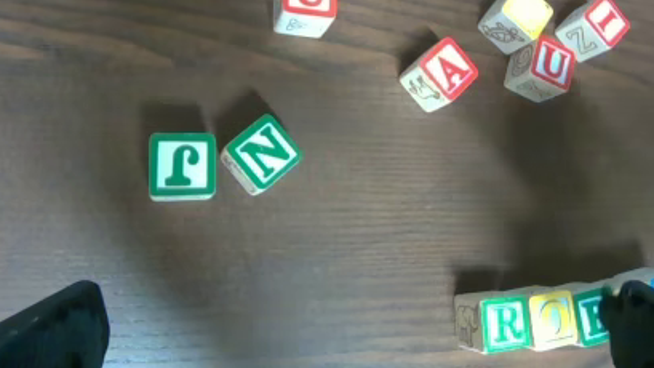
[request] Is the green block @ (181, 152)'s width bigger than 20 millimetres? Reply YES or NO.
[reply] YES
